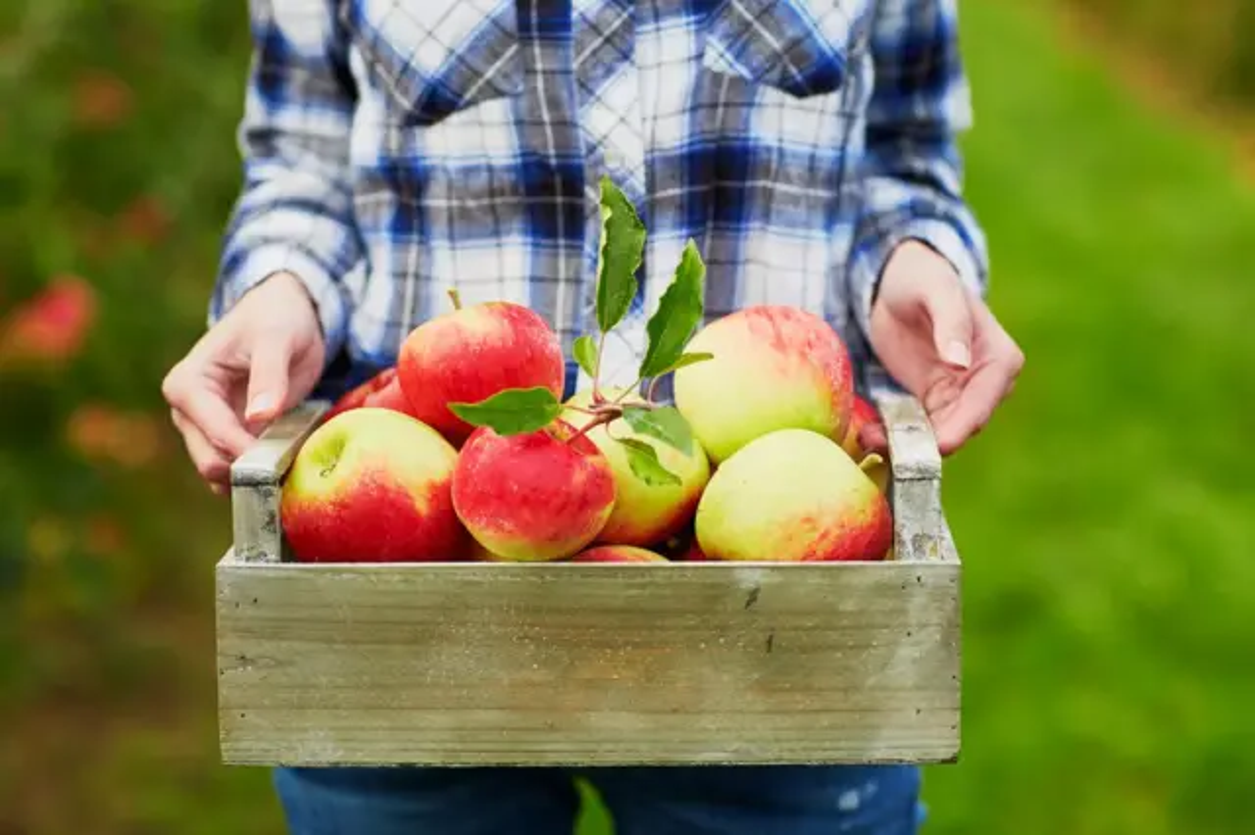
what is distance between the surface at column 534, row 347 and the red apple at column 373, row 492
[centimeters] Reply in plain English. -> Straight line: 10 cm.
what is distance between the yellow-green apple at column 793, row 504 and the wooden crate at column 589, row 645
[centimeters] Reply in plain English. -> Straight line: 11 cm.
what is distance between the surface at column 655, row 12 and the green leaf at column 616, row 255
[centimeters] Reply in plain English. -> Straight line: 23 cm.
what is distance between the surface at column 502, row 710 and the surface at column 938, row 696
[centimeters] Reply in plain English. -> Straight line: 19 cm.
